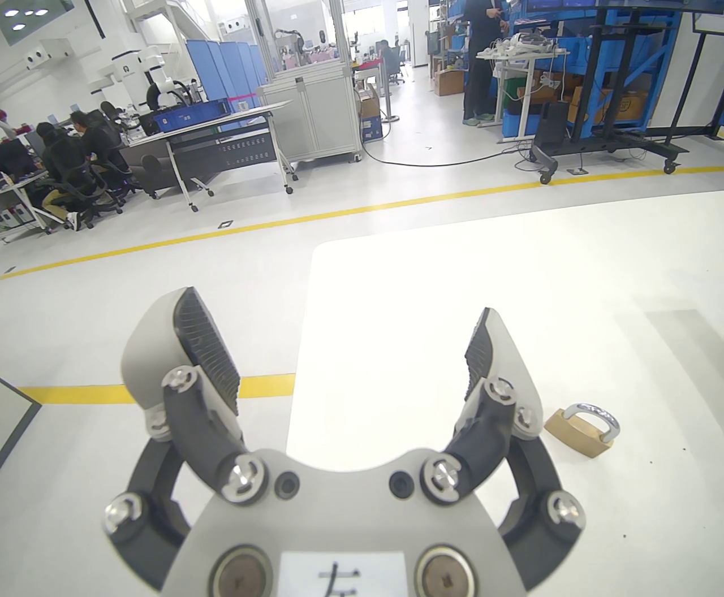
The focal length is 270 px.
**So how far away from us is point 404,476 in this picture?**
approximately 0.06 m

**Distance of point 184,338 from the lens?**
approximately 0.08 m

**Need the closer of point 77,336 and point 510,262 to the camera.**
point 510,262

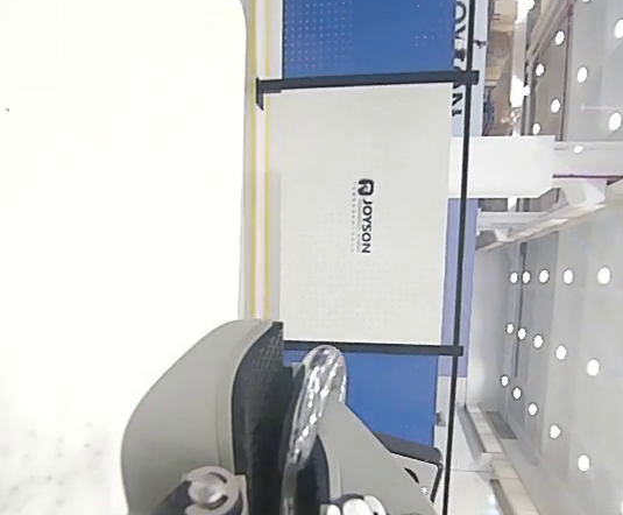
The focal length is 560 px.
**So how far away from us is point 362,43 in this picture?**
approximately 3.10 m

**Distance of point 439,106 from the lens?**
approximately 3.04 m

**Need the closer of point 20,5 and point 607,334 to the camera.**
point 20,5

